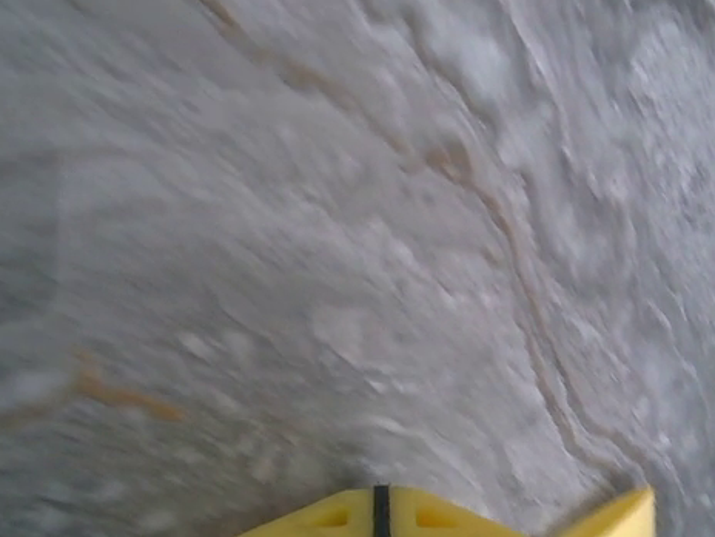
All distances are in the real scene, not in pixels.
How far is pixel <247, 213> from pixel <703, 269>?

About 12.7cm, straight-line.

Say how much deeper pixel <688, 119> sits than pixel <80, 525>.

7.4cm, approximately.

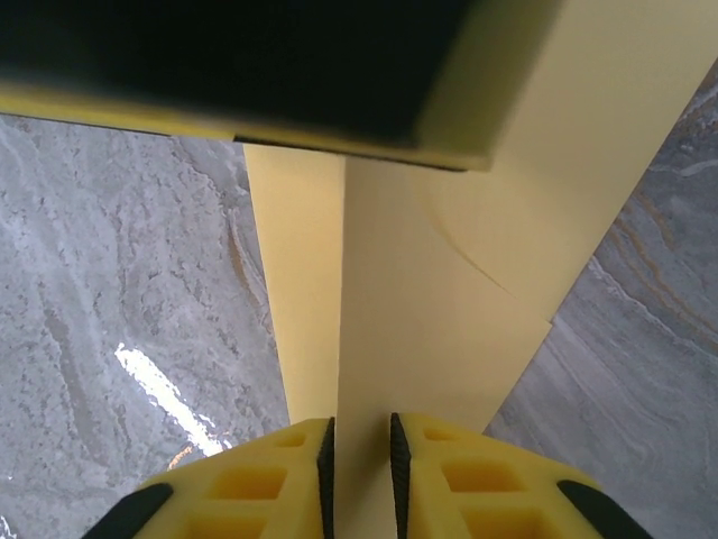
How far is pixel <413, 176> from pixel <62, 319>?

About 10.7cm, straight-line.

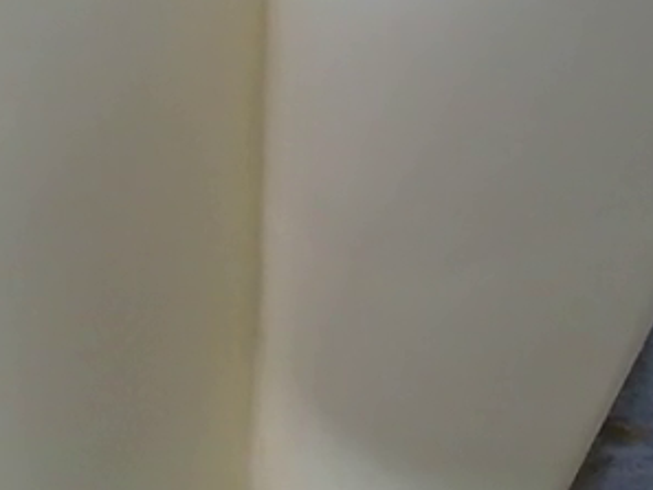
How far is pixel <133, 273> from pixel <304, 262>?

About 2.6cm, straight-line.

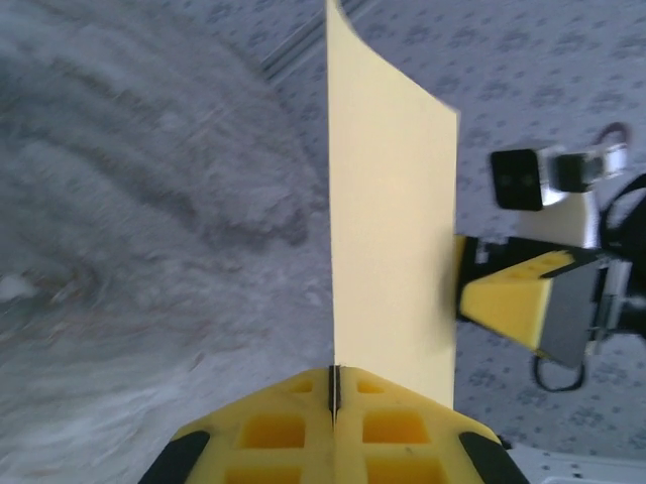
How far is pixel <404, 437> from pixel <589, 274>?

About 17.8cm, straight-line.

